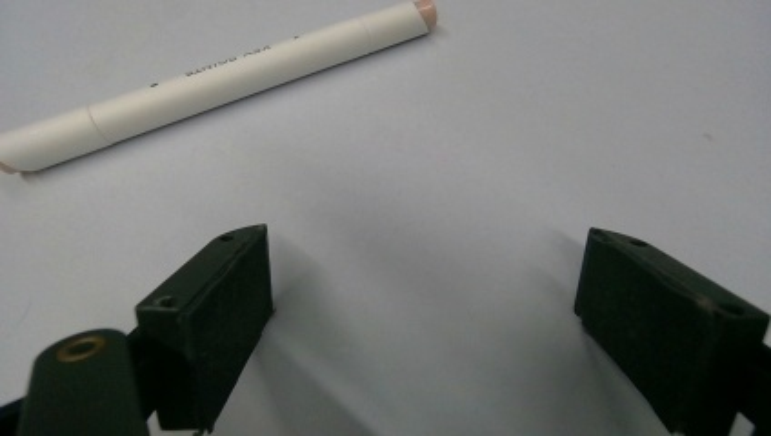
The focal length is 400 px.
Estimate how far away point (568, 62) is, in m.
0.14
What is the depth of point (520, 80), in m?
0.14
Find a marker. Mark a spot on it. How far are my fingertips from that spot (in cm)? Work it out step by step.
Where the fingertips would meet: at (416, 240), depth ≈ 11.2 cm
Marker: at (219, 77), depth ≈ 12.7 cm
Ahead = object depth − fingertip depth = 12.7 − 11.2 = 1.5 cm
Right of the fingertips ≈ -6.2 cm
Down from the fingertips ≈ -5.2 cm
Total distance = √(ahead² + right² + down²) = √(1.5² + (-6.2)² + (-5.2)²) = 8.2 cm
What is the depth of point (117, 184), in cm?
11.9
